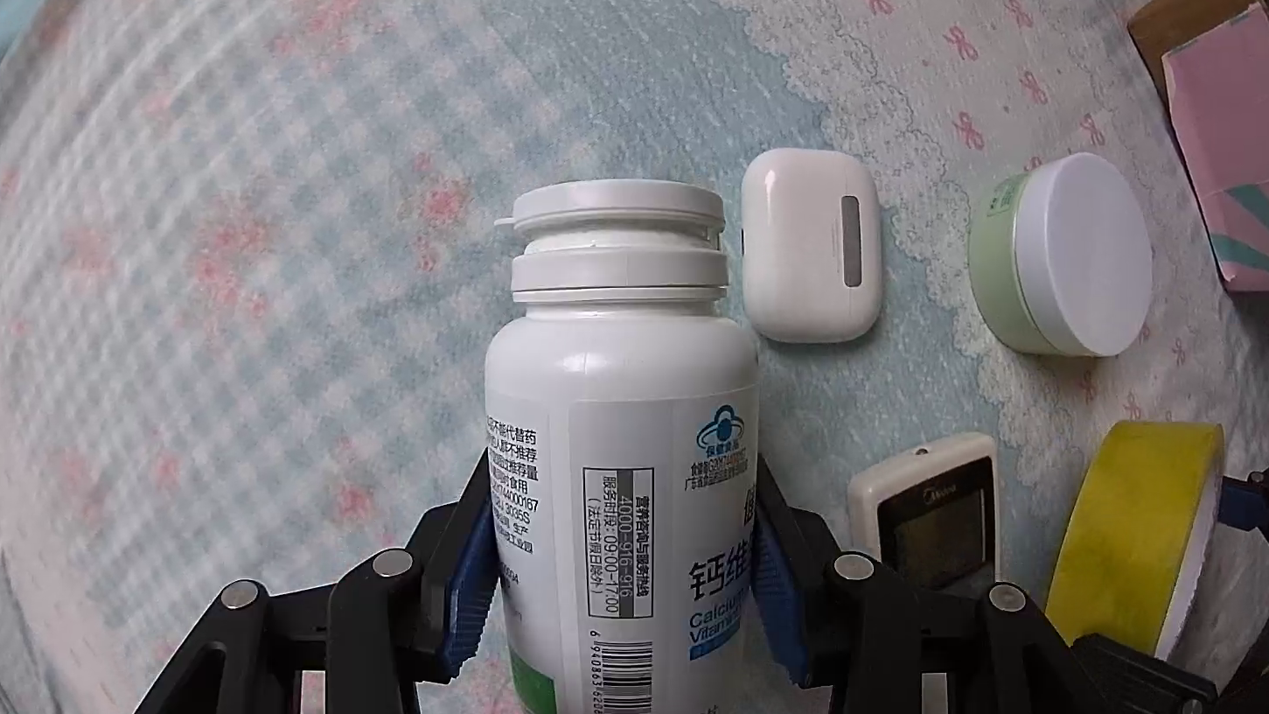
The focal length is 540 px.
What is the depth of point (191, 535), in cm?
15.6
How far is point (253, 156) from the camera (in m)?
0.159
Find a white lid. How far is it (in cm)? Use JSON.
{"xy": [1063, 255], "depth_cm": 12.4}
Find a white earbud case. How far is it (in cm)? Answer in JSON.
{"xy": [809, 247], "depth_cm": 14.6}
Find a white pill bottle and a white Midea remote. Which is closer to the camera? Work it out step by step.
White pill bottle: at (621, 457), depth ≈ 7.5 cm
White Midea remote: at (931, 514), depth ≈ 14.7 cm
Comparison: 7.5 < 14.7
Closer to the camera: white pill bottle
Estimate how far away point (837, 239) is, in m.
0.146
